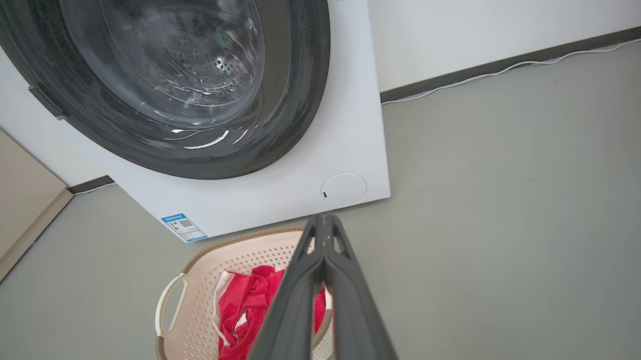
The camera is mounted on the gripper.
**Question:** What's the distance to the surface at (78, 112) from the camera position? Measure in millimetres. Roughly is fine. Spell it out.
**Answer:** three hundred seventy-four millimetres

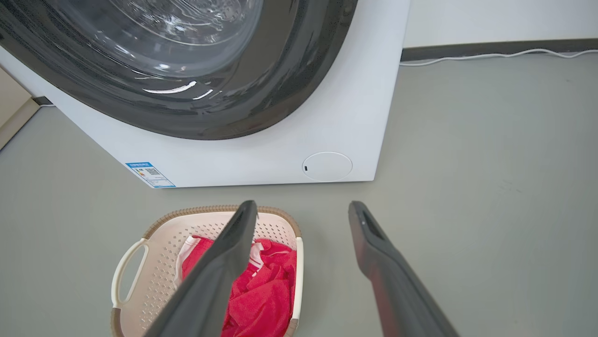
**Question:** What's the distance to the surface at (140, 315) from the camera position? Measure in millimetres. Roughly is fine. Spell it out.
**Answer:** three hundred five millimetres

